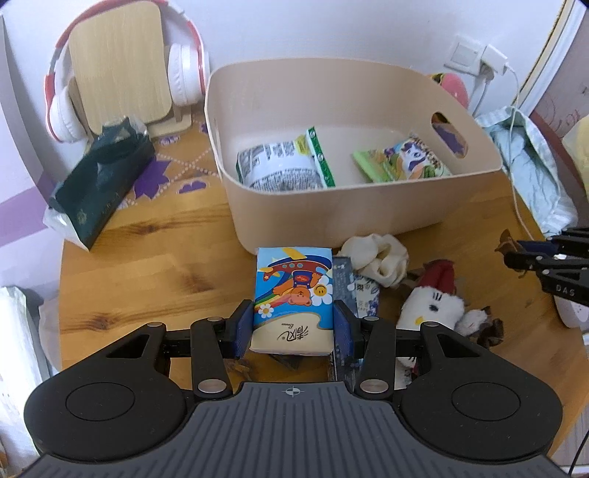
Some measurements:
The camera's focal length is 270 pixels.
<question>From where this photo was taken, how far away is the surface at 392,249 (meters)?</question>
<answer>0.246 meters</answer>
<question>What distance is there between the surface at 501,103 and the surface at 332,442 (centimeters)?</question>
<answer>68.2 centimeters</answer>
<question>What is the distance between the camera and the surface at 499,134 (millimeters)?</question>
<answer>472 millimeters</answer>
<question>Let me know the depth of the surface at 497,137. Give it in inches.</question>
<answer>18.7 inches</answer>
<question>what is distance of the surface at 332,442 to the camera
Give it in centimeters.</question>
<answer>4.5 centimeters</answer>
